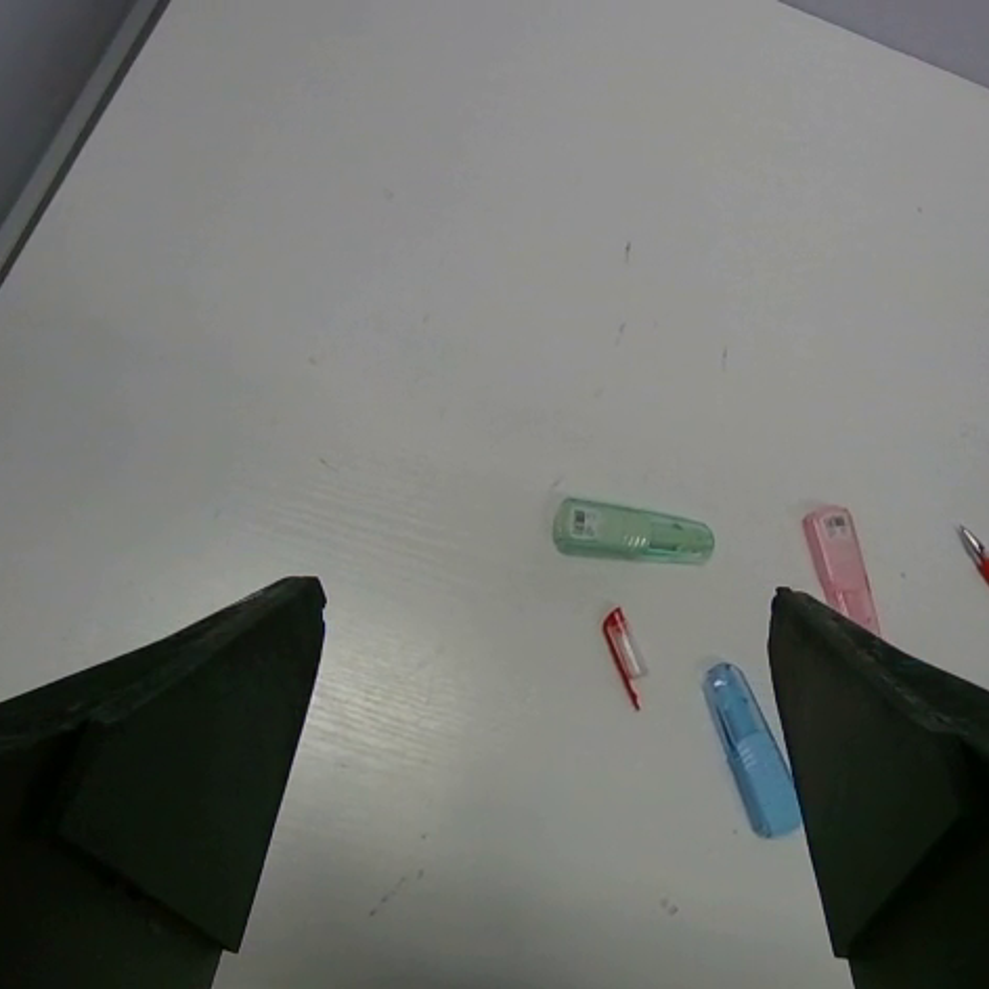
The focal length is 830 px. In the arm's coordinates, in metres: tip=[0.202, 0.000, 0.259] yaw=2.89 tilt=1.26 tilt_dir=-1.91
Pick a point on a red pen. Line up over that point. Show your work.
Red pen: at (985, 564)
Spot straight below the gripper: (423, 735)
Error right in the image ≈ 0.313 m
Error up in the image ≈ 0.103 m
Image right, in the arm's axes = (cos(yaw), sin(yaw)) = (cos(2.89), sin(2.89)) = (-0.969, 0.249)
Image up, in the arm's axes = (-sin(yaw), cos(yaw)) = (-0.249, -0.969)
Move = error right * image right + error up * image up = 0.313 * (-0.969, 0.249) + 0.103 * (-0.249, -0.969) = (-0.329, -0.022) m
Goal = tip + move = (0.202, 0.000) + (-0.329, -0.022) = (-0.127, -0.022) m
Length of the move = sqrt((-0.329)^2 + (-0.022)^2) = 0.330 m
Lined up before the move (within 0.02 m)? 0.330 >= 0.02, so no
